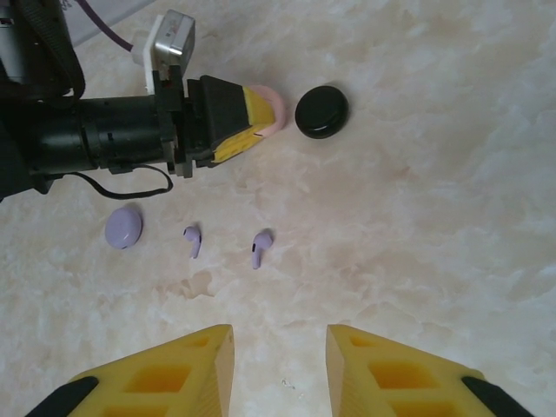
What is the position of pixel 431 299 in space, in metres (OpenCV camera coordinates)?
(0.108, 0.061, 0.239)

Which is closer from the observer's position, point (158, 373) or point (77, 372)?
point (158, 373)

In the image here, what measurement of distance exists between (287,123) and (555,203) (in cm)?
22.4

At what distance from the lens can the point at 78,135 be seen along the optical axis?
0.803 feet

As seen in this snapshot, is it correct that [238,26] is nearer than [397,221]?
No

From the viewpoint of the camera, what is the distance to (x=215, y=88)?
26.8cm

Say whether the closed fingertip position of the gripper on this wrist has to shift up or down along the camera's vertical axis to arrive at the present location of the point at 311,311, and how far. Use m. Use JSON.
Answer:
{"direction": "down", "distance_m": 0.046}

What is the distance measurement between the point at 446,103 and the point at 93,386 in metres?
0.29

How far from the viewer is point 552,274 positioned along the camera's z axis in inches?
8.30

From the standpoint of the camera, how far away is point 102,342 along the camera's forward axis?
0.39 meters

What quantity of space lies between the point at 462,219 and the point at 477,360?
9.4 centimetres

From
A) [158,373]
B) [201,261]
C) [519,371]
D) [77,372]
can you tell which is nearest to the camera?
[158,373]

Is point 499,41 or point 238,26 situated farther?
point 238,26

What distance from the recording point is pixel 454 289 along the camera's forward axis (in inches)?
9.21

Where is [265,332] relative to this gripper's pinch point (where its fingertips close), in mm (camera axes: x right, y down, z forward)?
(-12, 68, 200)

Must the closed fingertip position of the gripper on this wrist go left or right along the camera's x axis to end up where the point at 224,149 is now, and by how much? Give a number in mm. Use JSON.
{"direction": "left", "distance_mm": 47}

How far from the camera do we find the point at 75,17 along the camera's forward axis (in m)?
0.59

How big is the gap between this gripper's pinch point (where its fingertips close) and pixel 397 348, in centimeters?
3.2

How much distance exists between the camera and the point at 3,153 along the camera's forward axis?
0.22 m

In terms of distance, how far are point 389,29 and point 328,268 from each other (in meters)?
0.22

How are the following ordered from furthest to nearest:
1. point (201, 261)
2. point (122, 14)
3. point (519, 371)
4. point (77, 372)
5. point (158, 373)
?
point (122, 14) > point (77, 372) > point (201, 261) > point (519, 371) > point (158, 373)

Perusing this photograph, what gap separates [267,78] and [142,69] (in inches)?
8.88

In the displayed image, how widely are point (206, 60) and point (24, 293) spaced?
0.42m

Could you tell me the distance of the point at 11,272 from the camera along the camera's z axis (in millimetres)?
521

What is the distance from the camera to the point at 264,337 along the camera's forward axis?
29.3 centimetres

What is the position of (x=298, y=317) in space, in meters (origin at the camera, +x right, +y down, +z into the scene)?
(0.017, 0.087, 0.282)

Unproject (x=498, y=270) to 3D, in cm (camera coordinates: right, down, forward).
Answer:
(14.6, 3.9, 22.5)
